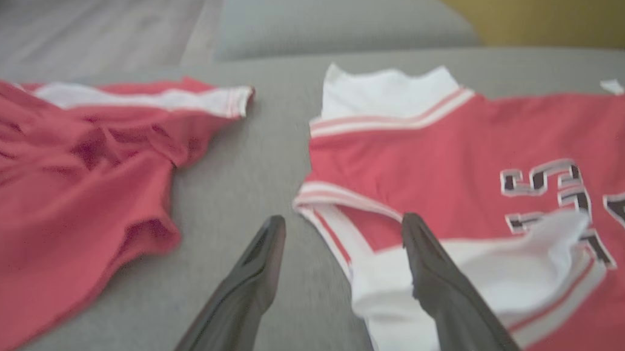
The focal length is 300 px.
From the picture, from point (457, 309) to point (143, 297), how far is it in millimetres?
164

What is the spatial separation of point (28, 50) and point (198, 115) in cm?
190.4

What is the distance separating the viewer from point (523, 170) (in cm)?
20.8

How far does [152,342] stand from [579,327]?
0.22 metres

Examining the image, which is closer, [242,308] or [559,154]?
[242,308]

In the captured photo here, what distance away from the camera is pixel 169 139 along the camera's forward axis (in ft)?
0.71

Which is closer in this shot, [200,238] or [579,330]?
[579,330]

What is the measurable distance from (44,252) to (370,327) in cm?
18.8

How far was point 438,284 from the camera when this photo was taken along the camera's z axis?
7.4cm

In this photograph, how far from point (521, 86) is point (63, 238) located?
1.372ft

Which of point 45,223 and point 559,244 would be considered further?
point 45,223

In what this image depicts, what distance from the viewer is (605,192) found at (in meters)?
0.19

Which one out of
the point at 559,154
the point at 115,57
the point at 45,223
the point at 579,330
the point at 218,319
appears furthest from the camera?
the point at 115,57

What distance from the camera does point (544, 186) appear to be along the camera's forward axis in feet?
0.64

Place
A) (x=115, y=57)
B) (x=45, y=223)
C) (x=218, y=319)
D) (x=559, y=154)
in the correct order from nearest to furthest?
(x=218, y=319) < (x=45, y=223) < (x=559, y=154) < (x=115, y=57)

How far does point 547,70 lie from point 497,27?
1.149ft

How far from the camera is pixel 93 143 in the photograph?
0.22 m

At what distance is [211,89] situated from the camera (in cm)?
29.3

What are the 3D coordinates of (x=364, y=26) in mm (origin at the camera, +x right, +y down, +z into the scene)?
(102, -288, 580)

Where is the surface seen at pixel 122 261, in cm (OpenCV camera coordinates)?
(-10.2, 4.7, 16.3)

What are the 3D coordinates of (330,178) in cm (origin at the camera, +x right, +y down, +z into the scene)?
(1.3, 0.2, 20.7)

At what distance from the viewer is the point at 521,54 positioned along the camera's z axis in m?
0.39

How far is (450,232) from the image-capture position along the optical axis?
0.566 ft
